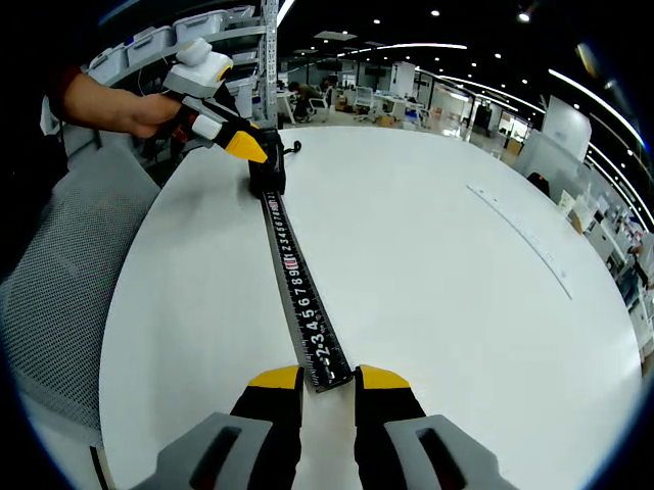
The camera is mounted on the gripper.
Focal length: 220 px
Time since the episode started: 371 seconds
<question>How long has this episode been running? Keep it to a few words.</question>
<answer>371 seconds</answer>
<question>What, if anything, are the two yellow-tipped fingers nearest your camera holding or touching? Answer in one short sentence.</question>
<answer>They are at the near end of a black measuring tape with white numbers.</answer>
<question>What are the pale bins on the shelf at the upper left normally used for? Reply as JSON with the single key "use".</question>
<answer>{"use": "storing and organising items"}</answer>
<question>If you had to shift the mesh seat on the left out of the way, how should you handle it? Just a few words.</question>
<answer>Push its frame gently, not the mesh</answer>
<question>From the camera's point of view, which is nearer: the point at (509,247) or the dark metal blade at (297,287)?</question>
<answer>the dark metal blade at (297,287)</answer>
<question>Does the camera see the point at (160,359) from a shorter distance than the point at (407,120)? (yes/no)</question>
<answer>yes</answer>
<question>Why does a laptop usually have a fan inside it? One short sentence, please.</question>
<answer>The fan moves air to keep the processor and other parts from overheating.</answer>
